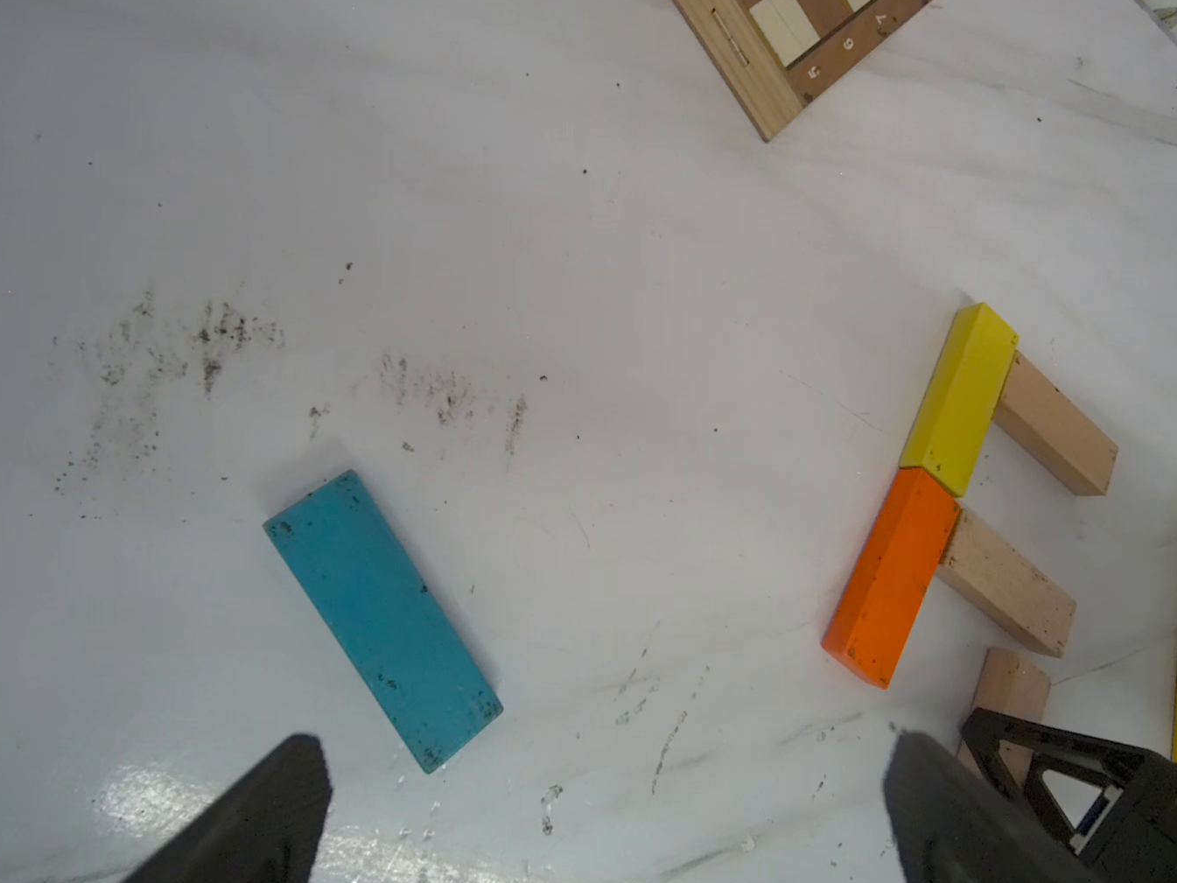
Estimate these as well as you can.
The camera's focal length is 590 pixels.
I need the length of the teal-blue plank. ~8.9 centimeters
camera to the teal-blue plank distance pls ~18.4 centimeters
